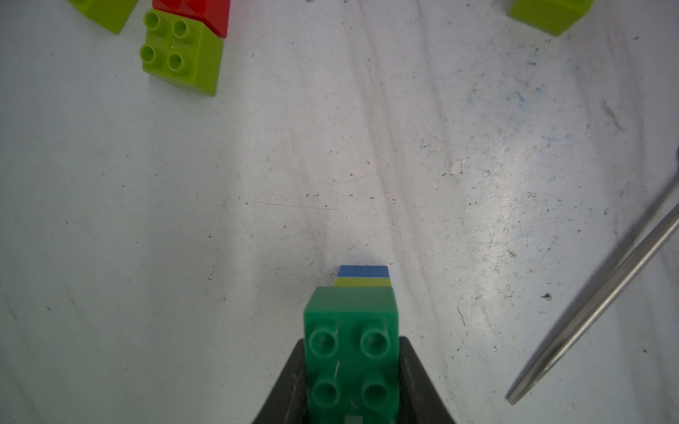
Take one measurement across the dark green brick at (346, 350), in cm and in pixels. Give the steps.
True size ≈ 2.9 cm
Edge pixels: (304, 350), (399, 350)
Apparent size = 399 - 304 = 95 px
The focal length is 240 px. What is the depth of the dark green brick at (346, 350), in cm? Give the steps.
Depth = focal length * true size / apparent size = 240 * 2.9 / 95 = 7.3 cm
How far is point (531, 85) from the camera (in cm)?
13.3
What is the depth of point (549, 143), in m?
0.136
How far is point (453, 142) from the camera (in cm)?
13.8
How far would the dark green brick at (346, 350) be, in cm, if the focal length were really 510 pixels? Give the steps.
Depth = focal length * true size / apparent size = 510 * 2.9 / 95 = 15.6 cm
